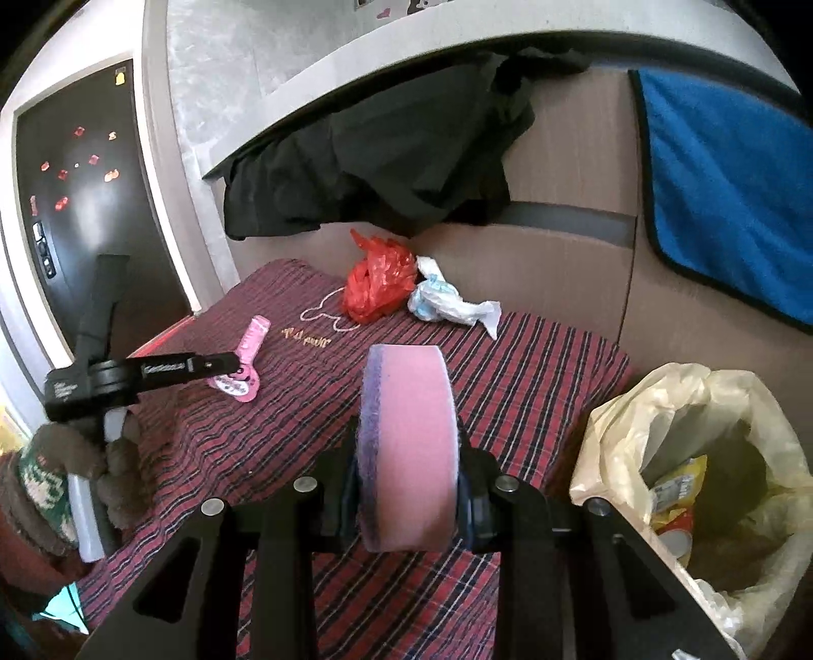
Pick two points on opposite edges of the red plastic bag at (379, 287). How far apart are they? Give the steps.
Actual span: about 9.0 cm
Edge pixels: (375, 320), (385, 240)
Span in pixels = sqrt((385 - 375)^2 + (320 - 240)^2) = 81 px
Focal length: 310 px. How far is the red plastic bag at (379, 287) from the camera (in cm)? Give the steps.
Distance from the camera = focal length * actual span / span in pixels = 310 * 9.0 / 81 = 34.4 cm
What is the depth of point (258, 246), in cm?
65.7
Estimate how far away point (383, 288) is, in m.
0.324
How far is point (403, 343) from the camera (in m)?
0.319
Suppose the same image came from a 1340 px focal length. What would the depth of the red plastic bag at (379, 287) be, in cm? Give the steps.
Distance from the camera = focal length * actual span / span in pixels = 1340 * 9.0 / 81 = 148.9 cm
